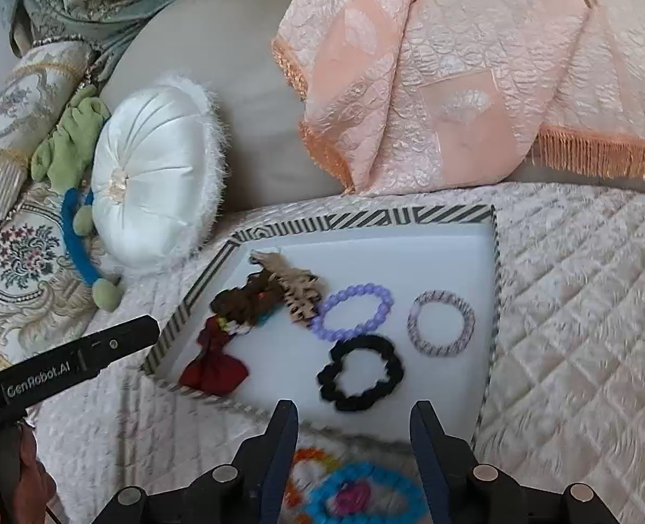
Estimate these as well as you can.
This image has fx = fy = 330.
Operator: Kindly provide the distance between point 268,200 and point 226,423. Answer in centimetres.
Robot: I'd say 45.5 cm.
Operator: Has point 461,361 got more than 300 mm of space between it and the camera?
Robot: nope
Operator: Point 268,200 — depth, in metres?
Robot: It's 0.627 m away.
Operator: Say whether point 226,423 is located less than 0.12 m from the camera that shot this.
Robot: nope
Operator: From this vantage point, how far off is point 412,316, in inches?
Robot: Close to 10.2 in.
